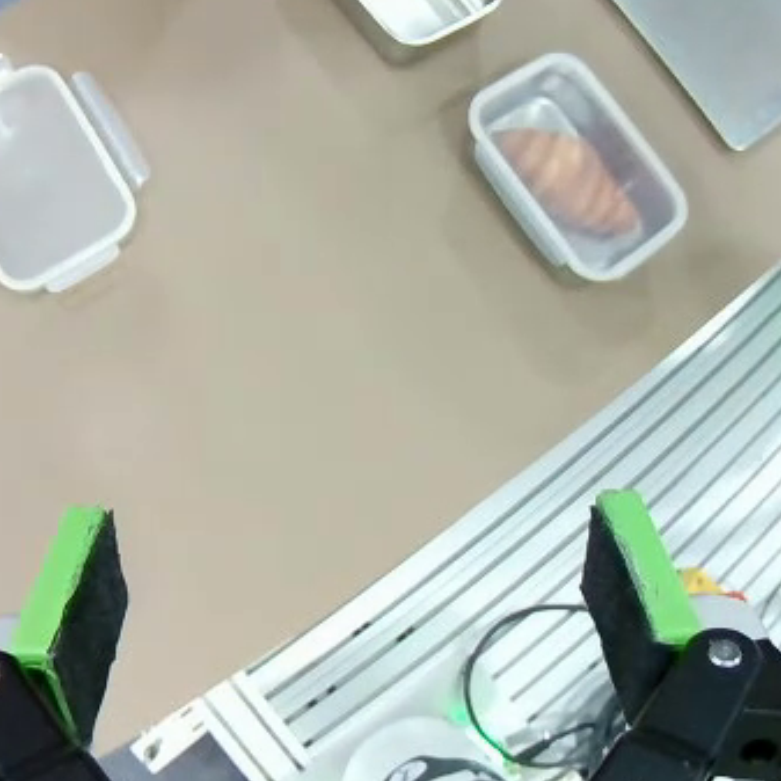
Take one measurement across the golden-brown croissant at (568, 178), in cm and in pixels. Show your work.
True size ~ 11.3 cm
Edges: (533, 131), (609, 233)
Size in pixels = sqrt((609 - 533)**2 + (233 - 131)**2) = 127 px
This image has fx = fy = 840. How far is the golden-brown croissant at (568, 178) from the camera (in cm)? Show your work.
Distance = focal length * true size / size in pixels = 840 * 11.3 / 127 = 74.7 cm
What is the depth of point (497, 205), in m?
0.723
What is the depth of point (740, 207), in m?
0.765
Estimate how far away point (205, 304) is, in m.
0.660
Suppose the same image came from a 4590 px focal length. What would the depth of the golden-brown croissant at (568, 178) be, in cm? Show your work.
Distance = focal length * true size / size in pixels = 4590 * 11.3 / 127 = 408.4 cm
